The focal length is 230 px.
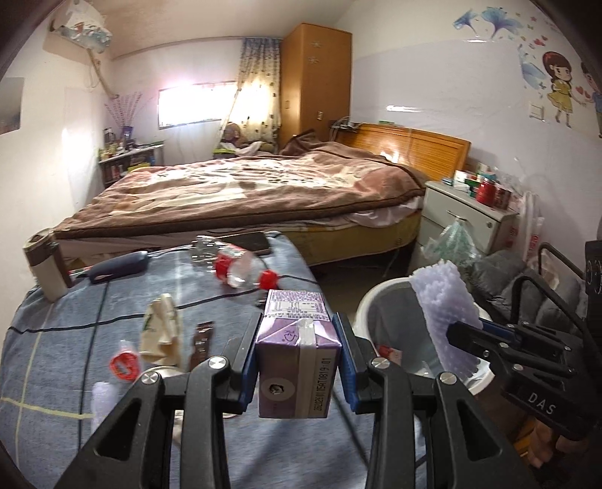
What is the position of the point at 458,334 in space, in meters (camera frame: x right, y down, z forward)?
(0.114, 0.053, 0.130)

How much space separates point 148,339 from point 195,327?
0.223 ft

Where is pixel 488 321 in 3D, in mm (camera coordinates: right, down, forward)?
(151, 49, 132)

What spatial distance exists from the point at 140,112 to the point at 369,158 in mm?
2589

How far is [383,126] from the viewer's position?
4.980 ft

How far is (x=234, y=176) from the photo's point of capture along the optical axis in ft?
4.19

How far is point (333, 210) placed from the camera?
0.87m

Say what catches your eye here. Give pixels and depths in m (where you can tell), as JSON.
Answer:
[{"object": "purple milk carton", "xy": [297, 361], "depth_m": 0.091}, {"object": "checked blue cover", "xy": [56, 353]}]

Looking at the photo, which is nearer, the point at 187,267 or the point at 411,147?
the point at 187,267

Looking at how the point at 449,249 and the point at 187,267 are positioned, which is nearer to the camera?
the point at 187,267

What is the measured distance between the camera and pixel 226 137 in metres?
2.31

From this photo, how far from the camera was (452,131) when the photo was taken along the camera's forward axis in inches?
41.84

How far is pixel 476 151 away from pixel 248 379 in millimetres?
1531

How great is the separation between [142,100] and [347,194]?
270.4 centimetres

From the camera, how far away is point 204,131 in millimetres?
2303

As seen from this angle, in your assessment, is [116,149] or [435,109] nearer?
[435,109]

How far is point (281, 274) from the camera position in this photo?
1.219ft

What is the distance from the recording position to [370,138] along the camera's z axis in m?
1.69
